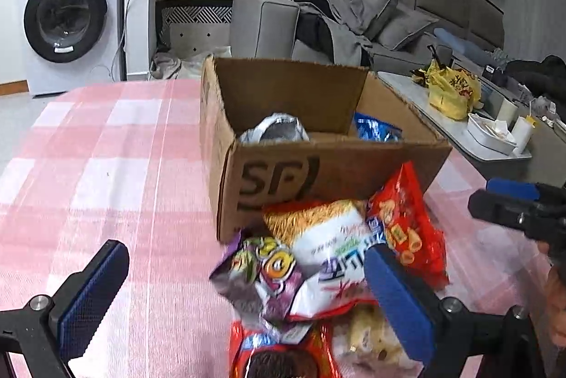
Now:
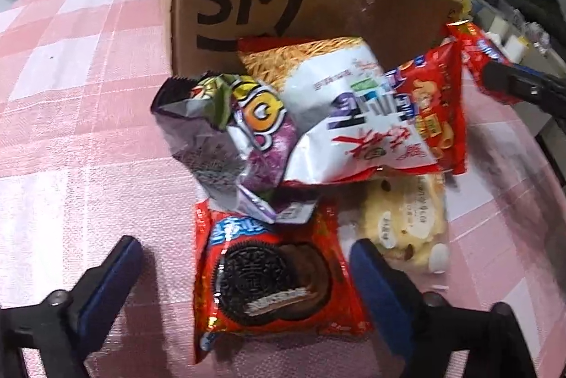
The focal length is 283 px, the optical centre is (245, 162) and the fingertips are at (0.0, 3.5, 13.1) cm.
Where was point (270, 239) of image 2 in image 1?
[281, 348]
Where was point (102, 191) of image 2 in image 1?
[160, 305]
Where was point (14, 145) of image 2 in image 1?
[79, 252]
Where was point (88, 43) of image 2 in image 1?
[139, 167]
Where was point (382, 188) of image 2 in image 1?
[367, 309]
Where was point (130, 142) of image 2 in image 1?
[181, 268]
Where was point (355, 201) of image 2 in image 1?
[346, 318]
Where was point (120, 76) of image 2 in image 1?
[169, 208]
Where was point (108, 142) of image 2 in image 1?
[163, 266]
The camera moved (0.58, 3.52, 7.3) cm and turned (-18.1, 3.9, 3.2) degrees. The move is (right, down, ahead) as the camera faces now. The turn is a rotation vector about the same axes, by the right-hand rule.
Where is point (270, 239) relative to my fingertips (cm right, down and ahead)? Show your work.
Same point in image 1: (281, 348)
Lens distortion: too large to triangulate
Depth ≈ 12.0 cm
Right of the camera = (x − centre x) × depth / focal length = (270 − 245) × 12.0 / 283 = 1.1 cm
Down from the camera = (y − centre y) × depth / focal length = (239 − 162) × 12.0 / 283 = 3.3 cm
Offset = (right, down, depth) − fingertips = (1.1, 3.3, 12.0) − (0.0, 3.5, 13.1) = (1.1, -0.2, -1.1) cm
Between the fingers? yes
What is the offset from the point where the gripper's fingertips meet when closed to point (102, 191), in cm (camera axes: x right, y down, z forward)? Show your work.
Same point in image 1: (160, 305)
Lens distortion: large, but it has little effect on this depth
Without the rotation = (160, 305) rotated by (18.1, -3.9, -3.2) degrees = (153, 212)
Shift in x = 153 − 102 = 51 px
Pixels from centre = 153 − 245 = -92 px
Depth = (focal length × move right − pixels from centre × move ahead) / shift = (283 × 0.58 − (-92) × 7.3) / 51 = (164.14 − (-671.6)) / 51 = 835.74 / 51 = 16.4 cm
Right of the camera ≈ -9.2 cm
Down from the camera ≈ 1.9 cm
Offset = (right, down, depth) − fingertips = (-9.2, 1.9, 16.4) − (0.0, 3.5, 13.1) = (-9.2, -1.6, 3.3) cm
Between the fingers? no
